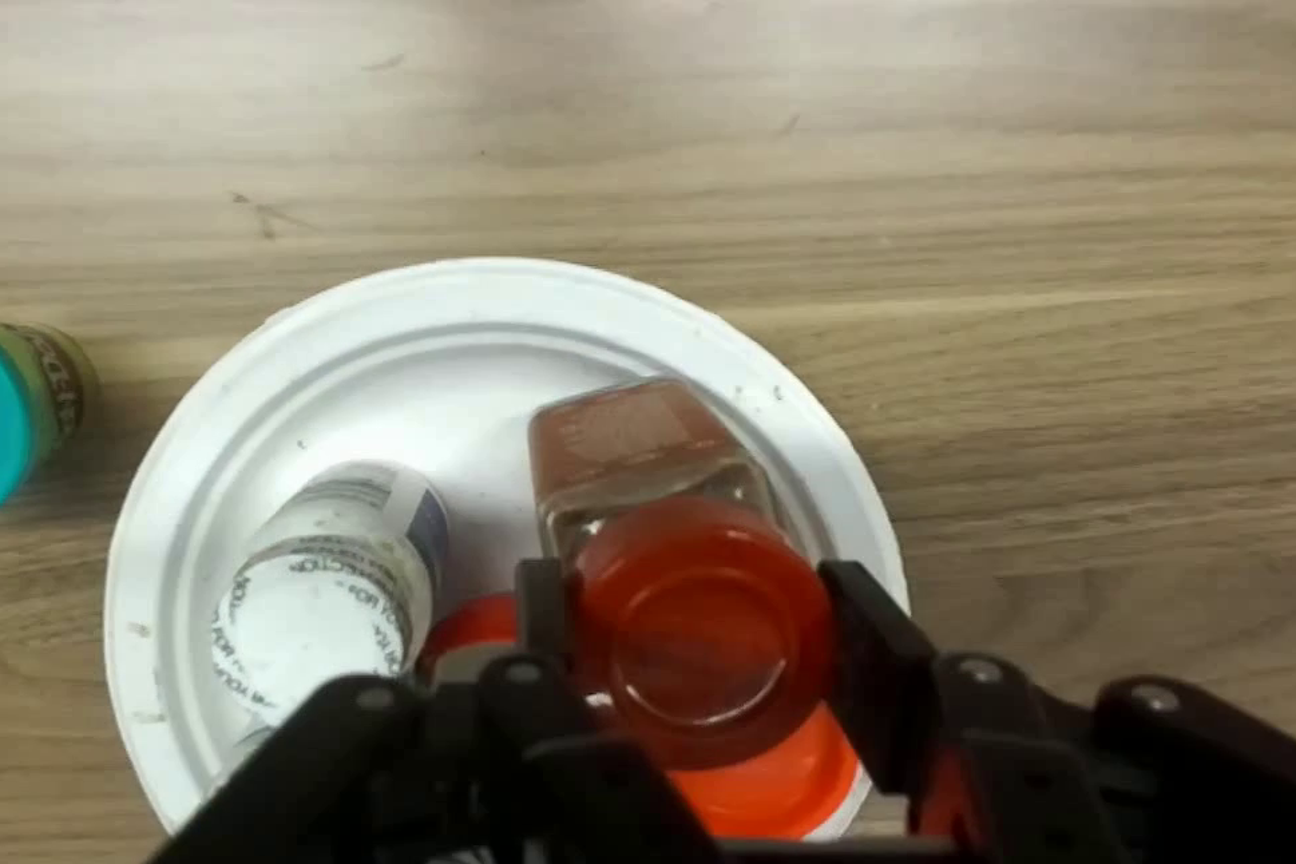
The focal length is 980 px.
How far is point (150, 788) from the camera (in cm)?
27.8
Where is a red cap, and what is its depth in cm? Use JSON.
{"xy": [704, 606], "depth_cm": 15.3}
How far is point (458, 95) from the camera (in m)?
0.254
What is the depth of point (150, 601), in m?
0.266
